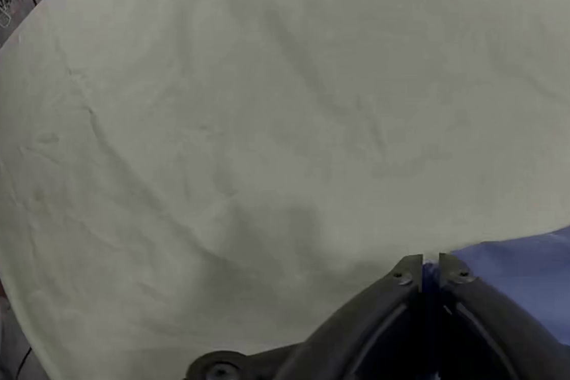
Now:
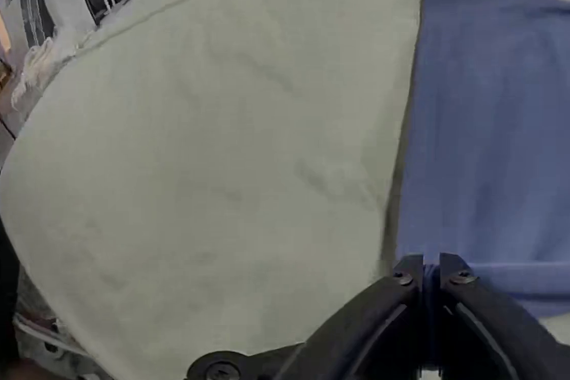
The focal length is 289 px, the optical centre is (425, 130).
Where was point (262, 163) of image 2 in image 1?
[253, 208]
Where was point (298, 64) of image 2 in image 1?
[343, 57]
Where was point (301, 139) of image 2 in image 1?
[318, 188]
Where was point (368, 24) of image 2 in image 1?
[450, 26]
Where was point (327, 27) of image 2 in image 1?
[395, 12]
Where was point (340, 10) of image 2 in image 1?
out of view
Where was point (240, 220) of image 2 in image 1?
[208, 284]
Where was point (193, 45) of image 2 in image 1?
out of view
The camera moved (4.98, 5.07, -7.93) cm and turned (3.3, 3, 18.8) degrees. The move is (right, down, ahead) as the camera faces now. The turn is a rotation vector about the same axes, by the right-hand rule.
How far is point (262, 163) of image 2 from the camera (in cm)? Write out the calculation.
In image 1: (253, 208)
Lens distortion: too large to triangulate
Depth by eye ≈ 20.4 cm
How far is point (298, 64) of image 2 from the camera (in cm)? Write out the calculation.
In image 1: (343, 57)
Lens distortion: too large to triangulate
Depth by eye ≈ 27.8 cm
